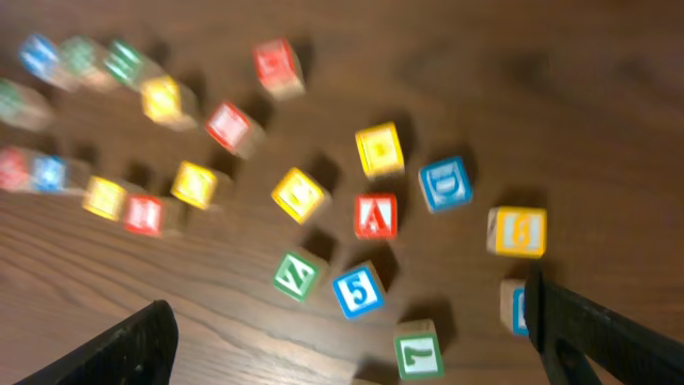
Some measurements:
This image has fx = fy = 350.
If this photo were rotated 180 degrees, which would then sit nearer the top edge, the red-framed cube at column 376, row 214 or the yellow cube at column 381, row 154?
The red-framed cube.
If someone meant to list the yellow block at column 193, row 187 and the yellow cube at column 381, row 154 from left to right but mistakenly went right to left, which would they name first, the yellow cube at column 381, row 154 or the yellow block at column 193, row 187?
The yellow cube.
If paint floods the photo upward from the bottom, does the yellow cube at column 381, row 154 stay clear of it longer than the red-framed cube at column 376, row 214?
Yes.
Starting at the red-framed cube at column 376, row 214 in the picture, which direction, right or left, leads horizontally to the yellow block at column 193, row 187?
Left.
